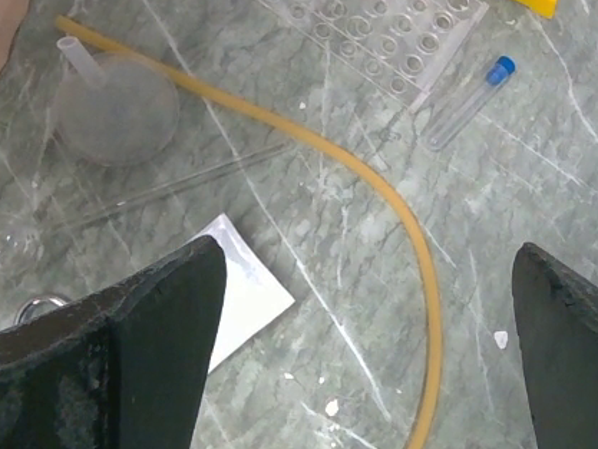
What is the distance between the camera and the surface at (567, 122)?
approximately 39.3 cm

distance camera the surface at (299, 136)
approximately 36.3 cm

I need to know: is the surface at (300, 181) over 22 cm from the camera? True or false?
true

